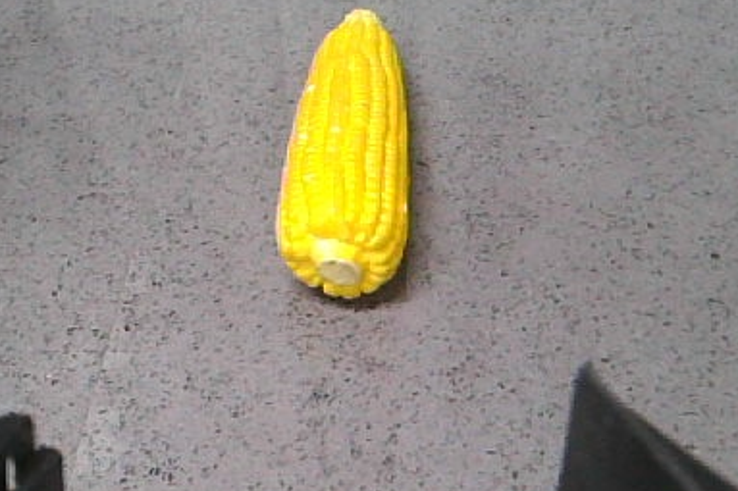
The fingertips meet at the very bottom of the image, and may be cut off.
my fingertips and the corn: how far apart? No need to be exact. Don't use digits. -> twenty-six centimetres
